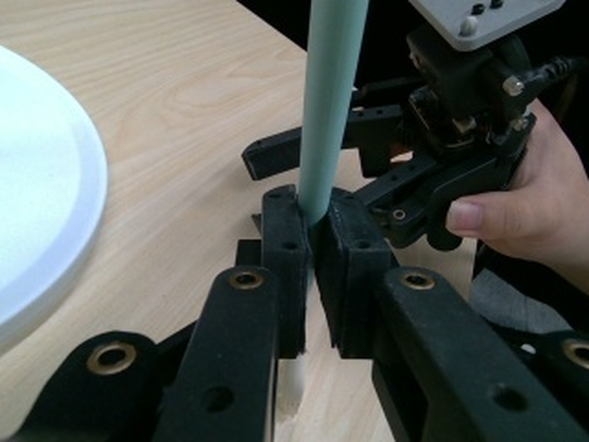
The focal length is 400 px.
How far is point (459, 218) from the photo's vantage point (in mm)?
186

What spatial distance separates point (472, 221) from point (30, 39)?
293 millimetres

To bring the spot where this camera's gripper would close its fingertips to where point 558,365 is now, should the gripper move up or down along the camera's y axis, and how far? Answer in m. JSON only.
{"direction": "down", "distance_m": 0.019}

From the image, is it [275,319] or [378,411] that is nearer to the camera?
[275,319]

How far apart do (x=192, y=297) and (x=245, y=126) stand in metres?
0.157

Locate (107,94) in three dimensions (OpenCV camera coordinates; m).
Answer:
(-0.124, -0.083, 0.259)

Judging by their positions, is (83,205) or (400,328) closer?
(400,328)

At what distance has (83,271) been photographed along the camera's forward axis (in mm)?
180

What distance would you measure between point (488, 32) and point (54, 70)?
0.249 meters

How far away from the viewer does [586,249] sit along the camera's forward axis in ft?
0.775

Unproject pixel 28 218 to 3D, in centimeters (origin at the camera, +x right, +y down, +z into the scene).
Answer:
(-11.8, -0.1, 17.3)

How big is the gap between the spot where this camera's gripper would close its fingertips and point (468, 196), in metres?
0.108

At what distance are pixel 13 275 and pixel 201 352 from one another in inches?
5.47

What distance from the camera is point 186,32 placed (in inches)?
14.02

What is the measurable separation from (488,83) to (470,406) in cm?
16.3

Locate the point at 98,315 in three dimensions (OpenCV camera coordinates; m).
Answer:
(-0.086, 0.041, 0.171)

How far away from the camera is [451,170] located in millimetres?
190

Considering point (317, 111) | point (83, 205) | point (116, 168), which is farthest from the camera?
point (116, 168)

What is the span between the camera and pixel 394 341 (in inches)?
3.00

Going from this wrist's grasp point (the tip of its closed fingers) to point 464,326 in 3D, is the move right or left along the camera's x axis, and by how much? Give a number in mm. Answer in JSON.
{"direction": "right", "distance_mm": 21}

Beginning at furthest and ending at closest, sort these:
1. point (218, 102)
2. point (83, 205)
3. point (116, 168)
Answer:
point (218, 102), point (116, 168), point (83, 205)

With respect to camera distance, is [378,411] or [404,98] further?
[404,98]

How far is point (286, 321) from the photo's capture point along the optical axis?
0.278 feet

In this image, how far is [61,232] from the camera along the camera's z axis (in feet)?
0.574

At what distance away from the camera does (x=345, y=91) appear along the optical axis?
7.6cm

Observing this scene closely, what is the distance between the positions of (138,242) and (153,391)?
156mm

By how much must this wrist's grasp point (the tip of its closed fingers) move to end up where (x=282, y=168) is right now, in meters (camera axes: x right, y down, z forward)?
(-0.013, -0.033, 0.127)
